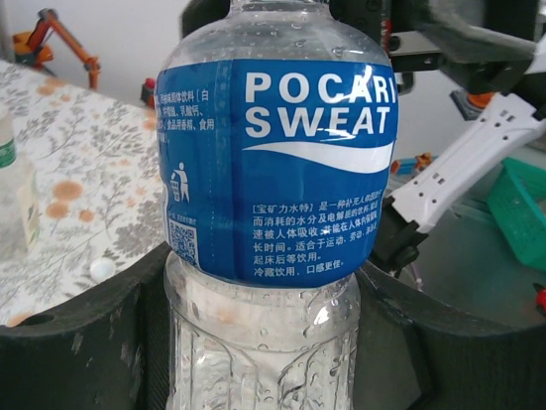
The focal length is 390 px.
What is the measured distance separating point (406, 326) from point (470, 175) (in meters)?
0.465

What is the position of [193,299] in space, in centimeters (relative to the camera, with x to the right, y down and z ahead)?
(-2.0, 2.4, 9.7)

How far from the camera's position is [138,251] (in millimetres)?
530

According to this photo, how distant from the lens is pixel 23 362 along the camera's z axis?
0.050 metres

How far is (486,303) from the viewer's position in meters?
0.697

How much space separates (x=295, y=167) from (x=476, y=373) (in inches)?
1.86

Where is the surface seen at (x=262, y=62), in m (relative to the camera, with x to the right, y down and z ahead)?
(-0.002, -0.029, 0.078)

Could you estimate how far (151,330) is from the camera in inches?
3.83

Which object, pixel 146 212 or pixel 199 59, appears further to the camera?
pixel 146 212

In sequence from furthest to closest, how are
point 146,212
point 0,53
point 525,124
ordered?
point 0,53 > point 146,212 > point 525,124

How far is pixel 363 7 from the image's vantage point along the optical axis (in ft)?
0.528

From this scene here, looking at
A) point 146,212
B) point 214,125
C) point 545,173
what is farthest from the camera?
point 545,173

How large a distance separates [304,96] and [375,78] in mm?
18

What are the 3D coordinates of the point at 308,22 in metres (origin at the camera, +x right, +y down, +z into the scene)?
(0.008, -0.041, 0.087)

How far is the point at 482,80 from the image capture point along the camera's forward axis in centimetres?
26.4

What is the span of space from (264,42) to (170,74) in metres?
0.023

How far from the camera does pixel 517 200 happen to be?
816mm

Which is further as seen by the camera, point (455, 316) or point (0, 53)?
point (0, 53)

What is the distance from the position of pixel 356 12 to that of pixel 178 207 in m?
0.122

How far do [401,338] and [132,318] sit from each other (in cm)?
5.9

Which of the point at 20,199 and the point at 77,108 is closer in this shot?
the point at 20,199

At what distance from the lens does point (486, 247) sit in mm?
814

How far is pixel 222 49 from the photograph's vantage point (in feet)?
0.269
